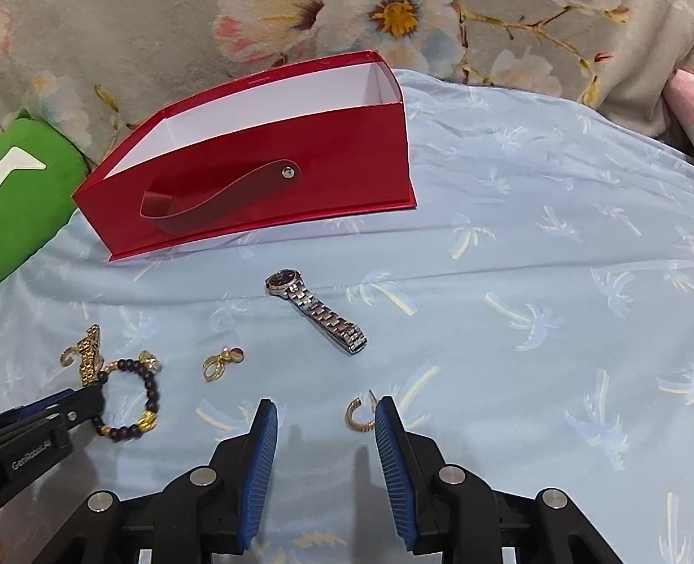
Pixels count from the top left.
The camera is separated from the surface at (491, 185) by 31.2 cm.
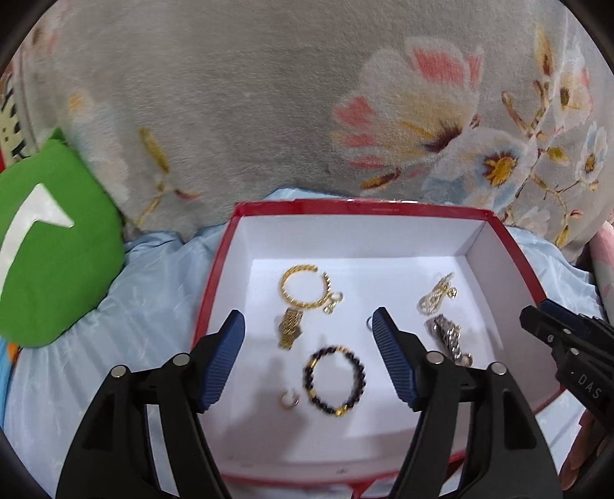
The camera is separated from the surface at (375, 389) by 18.8 cm.
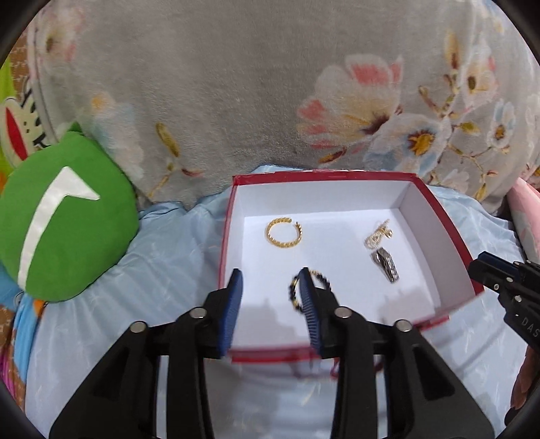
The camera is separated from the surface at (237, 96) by 26.3 cm.
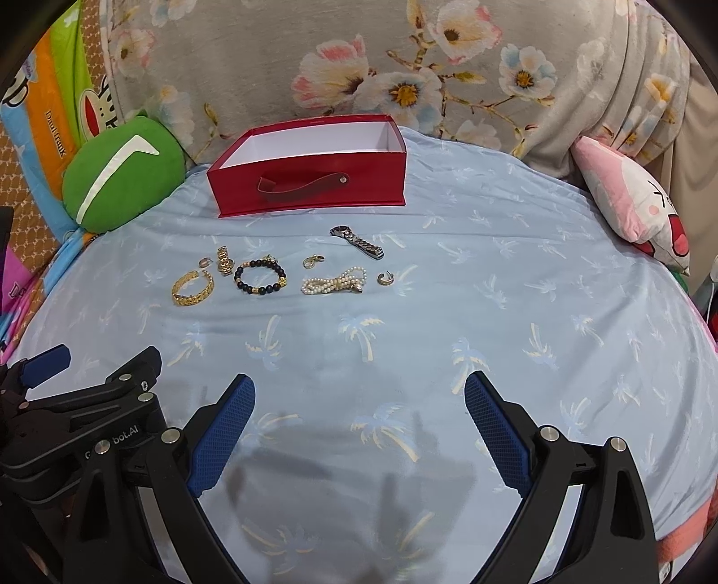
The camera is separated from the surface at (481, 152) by 55.6 cm.
